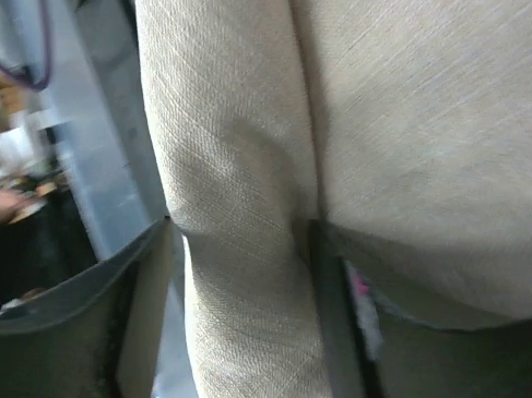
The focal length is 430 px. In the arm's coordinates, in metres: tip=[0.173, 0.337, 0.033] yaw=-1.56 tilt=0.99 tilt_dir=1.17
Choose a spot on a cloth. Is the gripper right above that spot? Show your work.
Cloth: at (375, 72)
Going straight down, the gripper lands at: (240, 231)
Offset right in the picture ≈ 0.029 m
Offset up in the picture ≈ 0.059 m
Picture right, in the arm's axes = (cos(yaw), sin(yaw)) = (cos(-1.56), sin(-1.56)) = (0.011, -1.000)
Picture up, in the arm's axes = (-sin(yaw), cos(yaw)) = (1.000, 0.011)
Move = offset right * picture right + offset up * picture up = 0.029 * (0.011, -1.000) + 0.059 * (1.000, 0.011) = (0.059, -0.028) m
Target = tip + move = (0.173, 0.337) + (0.059, -0.028) = (0.232, 0.309) m
Distance to move = sqrt(0.059^2 + (-0.028)^2) = 0.065 m
Lined up (within 0.02 m)? 0.065 >= 0.02, so no
